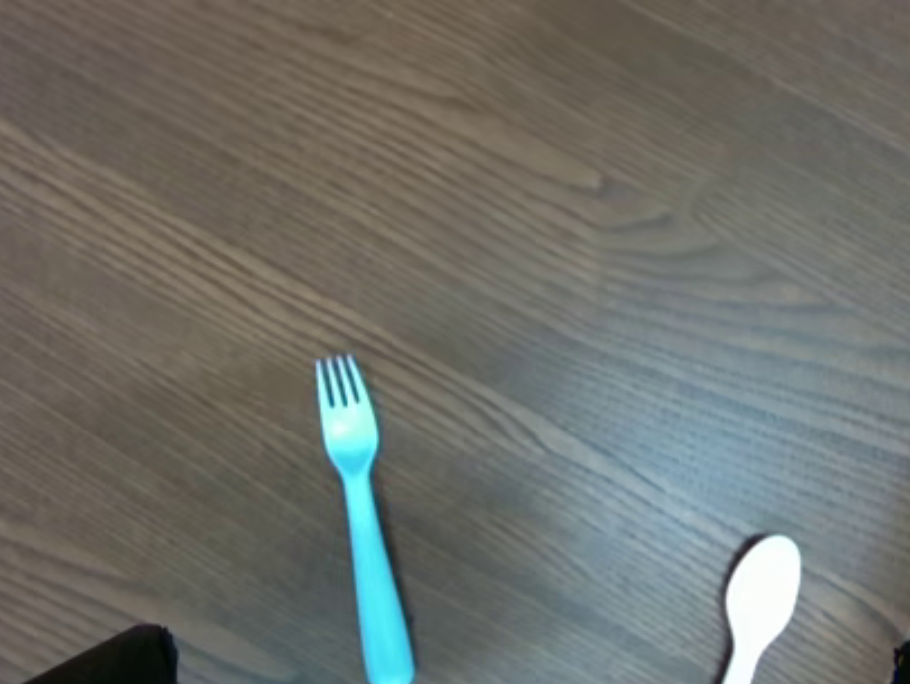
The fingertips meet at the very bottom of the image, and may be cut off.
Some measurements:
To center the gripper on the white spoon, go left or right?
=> right
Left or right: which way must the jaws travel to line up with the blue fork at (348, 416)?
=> left
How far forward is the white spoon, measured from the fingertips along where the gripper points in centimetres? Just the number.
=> 20.2
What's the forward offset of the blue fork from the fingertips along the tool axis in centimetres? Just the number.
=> 23.5
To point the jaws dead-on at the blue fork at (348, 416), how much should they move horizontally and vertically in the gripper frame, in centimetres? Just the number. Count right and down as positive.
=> -8.9, 8.4
